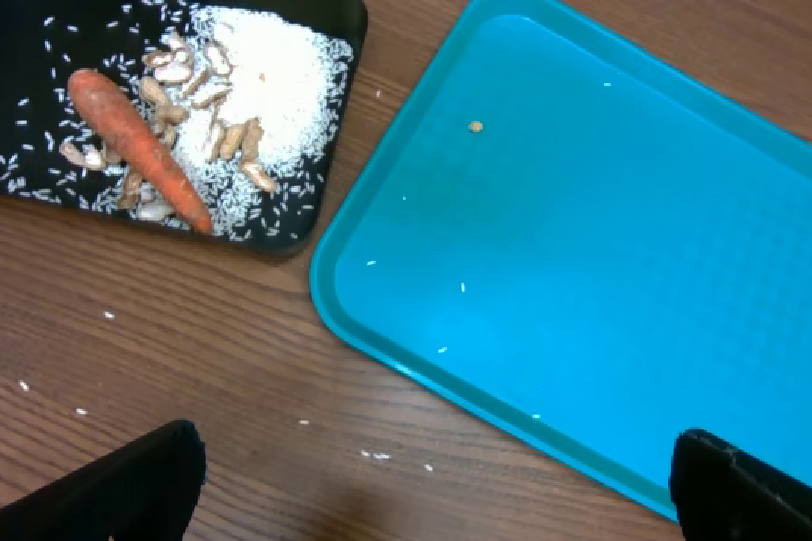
Question: Should the end effector go left or right so it's aligned with the teal tray at (614, 264)?
Answer: right

Question: What's the spacing between the jaw tips and the carrot at (102, 105)?
Answer: 307 millimeters

Question: How far must I push the gripper forward so the fingertips line up with the teal tray at (614, 264)?
Answer: 247 millimeters

